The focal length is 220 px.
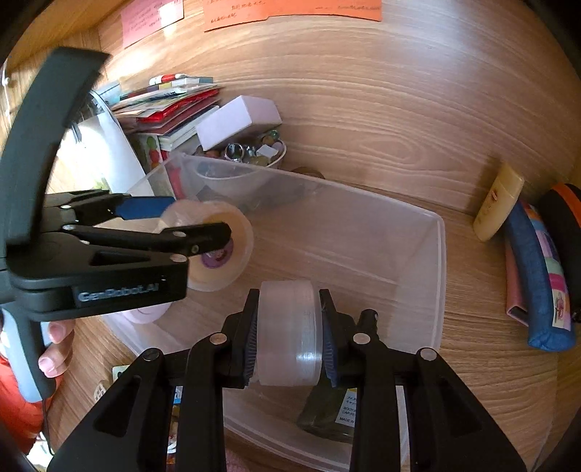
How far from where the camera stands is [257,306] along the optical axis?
10.1cm

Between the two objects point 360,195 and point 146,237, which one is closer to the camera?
point 146,237

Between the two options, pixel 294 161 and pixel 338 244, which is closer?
pixel 338 244

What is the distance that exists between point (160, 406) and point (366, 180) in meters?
0.291

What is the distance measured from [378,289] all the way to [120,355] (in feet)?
0.784

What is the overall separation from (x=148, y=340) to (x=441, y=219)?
0.248m

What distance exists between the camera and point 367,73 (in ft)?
0.565

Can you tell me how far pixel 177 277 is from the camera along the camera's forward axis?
0.084m

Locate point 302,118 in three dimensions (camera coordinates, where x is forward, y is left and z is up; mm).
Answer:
(237, -19, 146)

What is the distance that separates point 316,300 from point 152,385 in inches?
2.98

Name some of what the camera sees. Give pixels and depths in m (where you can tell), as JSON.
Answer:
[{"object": "jar", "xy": [222, 254]}, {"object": "dark green bottle", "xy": [333, 410]}, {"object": "bin", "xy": [439, 261], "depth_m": 0.106}, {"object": "cream tube", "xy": [497, 203]}, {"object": "clear round container", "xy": [289, 338]}]

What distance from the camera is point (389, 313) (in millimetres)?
161

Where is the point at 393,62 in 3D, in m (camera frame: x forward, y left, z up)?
(0.152, -0.107, 0.179)

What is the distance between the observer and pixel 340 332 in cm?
8.1

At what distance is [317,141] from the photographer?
0.252 m

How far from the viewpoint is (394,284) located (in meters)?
0.178

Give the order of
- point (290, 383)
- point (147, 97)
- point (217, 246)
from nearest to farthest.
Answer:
point (290, 383) < point (217, 246) < point (147, 97)

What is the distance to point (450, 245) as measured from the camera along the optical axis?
201 millimetres
